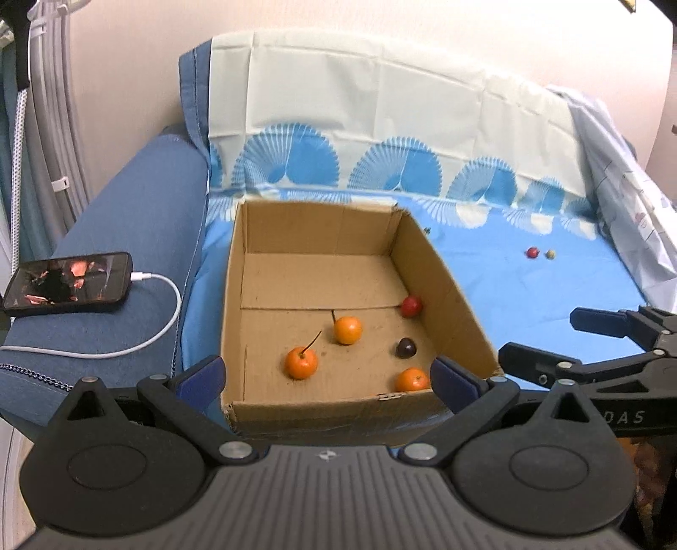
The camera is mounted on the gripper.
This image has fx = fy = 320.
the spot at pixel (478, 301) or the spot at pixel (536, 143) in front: The spot at pixel (478, 301).
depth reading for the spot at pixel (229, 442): 0.06 meters.
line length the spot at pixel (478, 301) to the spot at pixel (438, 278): 0.19 meters.
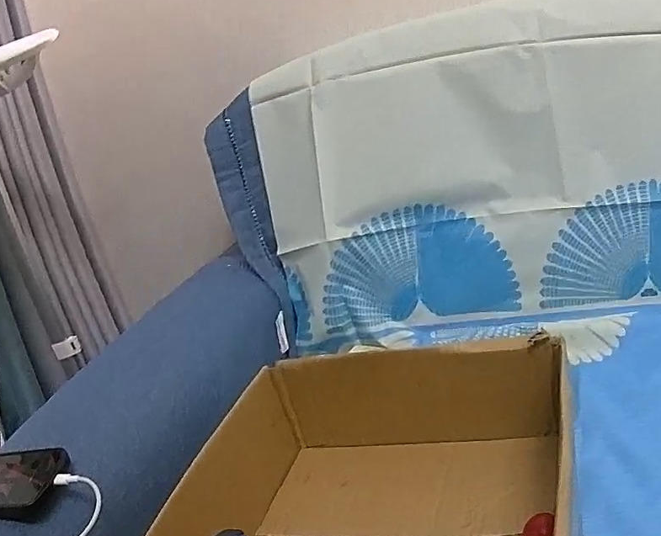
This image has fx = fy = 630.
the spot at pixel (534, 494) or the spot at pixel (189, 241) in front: The spot at pixel (534, 494).
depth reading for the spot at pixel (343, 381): 0.60 meters.
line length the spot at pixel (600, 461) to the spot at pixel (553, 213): 0.36 meters.
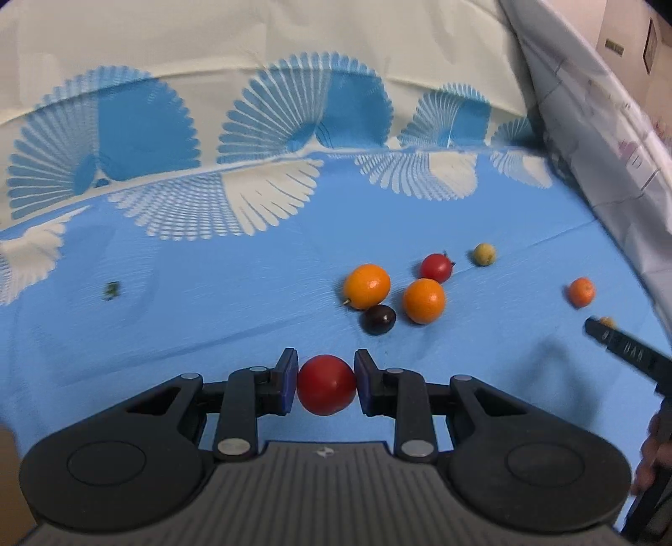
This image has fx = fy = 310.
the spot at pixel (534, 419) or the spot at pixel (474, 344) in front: The spot at pixel (534, 419).
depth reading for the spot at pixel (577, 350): 0.27 meters.
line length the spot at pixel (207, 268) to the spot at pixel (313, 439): 0.17 meters.
